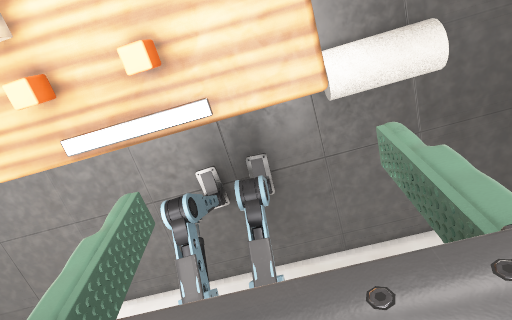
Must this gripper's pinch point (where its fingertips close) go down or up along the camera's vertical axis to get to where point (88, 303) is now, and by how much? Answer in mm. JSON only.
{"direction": "down", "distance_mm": 36}

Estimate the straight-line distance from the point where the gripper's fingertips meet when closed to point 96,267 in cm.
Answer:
7.5

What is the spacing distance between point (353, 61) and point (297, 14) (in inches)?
27.26

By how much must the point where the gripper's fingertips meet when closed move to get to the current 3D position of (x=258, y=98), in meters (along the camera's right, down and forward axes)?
(0.003, -0.106, 0.369)

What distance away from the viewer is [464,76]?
50.51 inches

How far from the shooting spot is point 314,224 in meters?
1.534

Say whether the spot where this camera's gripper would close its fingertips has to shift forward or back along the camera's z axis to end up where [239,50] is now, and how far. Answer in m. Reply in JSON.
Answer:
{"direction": "forward", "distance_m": 0.342}

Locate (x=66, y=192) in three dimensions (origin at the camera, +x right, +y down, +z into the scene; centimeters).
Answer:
(-85.8, 14.7, 148.4)

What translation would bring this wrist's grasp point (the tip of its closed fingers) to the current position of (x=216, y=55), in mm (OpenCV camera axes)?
(-61, -167, 345)

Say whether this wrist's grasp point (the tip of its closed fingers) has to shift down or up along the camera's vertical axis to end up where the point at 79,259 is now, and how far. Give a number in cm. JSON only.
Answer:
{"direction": "down", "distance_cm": 2.7}

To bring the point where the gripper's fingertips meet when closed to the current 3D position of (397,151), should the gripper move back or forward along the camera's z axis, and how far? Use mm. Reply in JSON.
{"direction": "back", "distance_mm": 30}

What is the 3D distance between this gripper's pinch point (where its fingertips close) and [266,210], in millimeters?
1376

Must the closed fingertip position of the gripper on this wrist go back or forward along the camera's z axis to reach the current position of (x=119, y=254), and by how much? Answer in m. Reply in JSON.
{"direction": "back", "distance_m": 0.027}

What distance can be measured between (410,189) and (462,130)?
58.46 inches

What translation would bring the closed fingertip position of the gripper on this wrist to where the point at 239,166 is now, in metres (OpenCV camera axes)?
(-0.073, 0.020, 1.278)

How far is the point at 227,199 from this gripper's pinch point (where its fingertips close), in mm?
1327

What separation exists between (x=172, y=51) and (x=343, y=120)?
98.4cm

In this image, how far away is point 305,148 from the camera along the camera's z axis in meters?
1.397

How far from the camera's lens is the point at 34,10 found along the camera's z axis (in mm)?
477

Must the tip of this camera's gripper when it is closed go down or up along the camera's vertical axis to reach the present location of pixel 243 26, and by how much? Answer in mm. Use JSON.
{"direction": "up", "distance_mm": 205}
